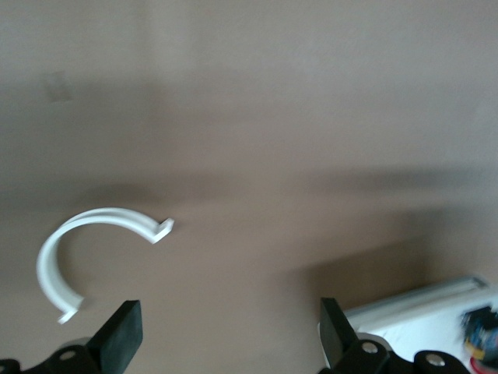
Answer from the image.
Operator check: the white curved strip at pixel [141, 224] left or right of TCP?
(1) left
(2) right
1
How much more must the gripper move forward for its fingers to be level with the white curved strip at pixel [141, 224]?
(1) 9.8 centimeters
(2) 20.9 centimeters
2
